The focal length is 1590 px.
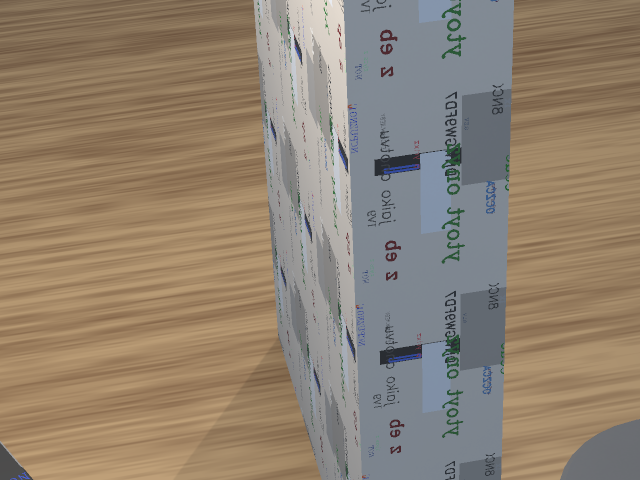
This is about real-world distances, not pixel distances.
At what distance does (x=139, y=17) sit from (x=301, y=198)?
50.3cm

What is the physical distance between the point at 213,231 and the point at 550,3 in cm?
34.5

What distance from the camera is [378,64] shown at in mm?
494

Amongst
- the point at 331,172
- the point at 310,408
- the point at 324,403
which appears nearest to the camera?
the point at 331,172

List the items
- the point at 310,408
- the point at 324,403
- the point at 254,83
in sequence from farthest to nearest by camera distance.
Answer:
the point at 254,83 > the point at 310,408 > the point at 324,403

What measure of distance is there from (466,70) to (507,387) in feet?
0.941

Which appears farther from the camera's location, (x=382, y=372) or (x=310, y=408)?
(x=310, y=408)

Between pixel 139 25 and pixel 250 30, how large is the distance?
7.8 cm

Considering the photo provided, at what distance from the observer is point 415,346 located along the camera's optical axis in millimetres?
559

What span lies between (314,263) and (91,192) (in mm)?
321

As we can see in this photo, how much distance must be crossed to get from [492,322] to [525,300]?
25.8cm

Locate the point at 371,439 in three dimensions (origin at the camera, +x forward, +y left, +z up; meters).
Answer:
(0.579, -0.019, -0.072)

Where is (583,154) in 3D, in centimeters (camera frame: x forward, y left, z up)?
(93.0, -15.4, 5.0)

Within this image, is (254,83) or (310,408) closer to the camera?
(310,408)

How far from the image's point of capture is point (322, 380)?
2.153 ft

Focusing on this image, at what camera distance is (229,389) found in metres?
0.765

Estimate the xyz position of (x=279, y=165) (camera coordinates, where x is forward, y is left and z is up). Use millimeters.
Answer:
(691, 18, 32)

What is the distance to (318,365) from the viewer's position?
66.2 cm

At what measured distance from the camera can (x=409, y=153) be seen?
1.688 feet

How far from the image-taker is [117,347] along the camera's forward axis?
0.796 meters

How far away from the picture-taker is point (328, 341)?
0.622m

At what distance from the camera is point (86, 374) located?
0.780 meters

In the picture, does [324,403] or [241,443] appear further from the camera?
[241,443]
